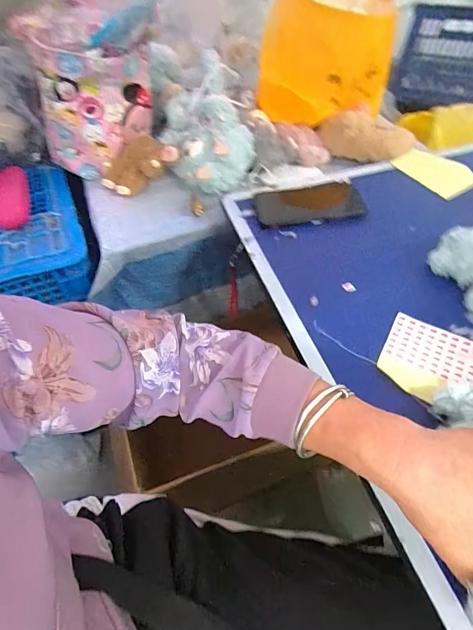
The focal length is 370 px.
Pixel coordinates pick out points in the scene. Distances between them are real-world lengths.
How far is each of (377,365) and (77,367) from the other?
0.993 ft

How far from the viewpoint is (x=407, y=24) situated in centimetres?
123.6

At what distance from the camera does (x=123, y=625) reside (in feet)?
1.068

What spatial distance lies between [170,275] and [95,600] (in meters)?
0.448

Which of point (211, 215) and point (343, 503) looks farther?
point (343, 503)

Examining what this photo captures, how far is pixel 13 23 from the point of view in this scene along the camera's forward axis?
56.4 centimetres

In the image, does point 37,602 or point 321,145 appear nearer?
point 37,602

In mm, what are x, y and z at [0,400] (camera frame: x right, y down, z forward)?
(-145, 53, 228)

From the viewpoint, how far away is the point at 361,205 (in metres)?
0.561

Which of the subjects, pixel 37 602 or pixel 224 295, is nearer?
pixel 37 602

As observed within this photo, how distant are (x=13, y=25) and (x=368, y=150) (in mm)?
612

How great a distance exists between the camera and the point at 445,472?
251 millimetres

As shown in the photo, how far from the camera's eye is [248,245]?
0.524 metres

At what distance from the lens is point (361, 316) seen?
1.644ft

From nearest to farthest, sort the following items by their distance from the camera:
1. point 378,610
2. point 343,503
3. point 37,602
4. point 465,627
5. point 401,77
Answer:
point 37,602, point 465,627, point 378,610, point 343,503, point 401,77

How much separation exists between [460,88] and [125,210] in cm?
130.7

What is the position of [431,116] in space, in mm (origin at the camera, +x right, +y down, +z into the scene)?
(524, -535, 996)

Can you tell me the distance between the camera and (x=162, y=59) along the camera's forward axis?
2.447ft

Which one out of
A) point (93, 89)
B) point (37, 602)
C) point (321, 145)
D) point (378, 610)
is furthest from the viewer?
point (321, 145)

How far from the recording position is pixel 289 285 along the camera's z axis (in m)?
0.510

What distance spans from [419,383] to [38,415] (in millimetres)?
353

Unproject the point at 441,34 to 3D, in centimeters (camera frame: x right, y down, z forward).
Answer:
(67.2, -92.1, 121.3)

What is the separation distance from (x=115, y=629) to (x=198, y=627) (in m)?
0.077
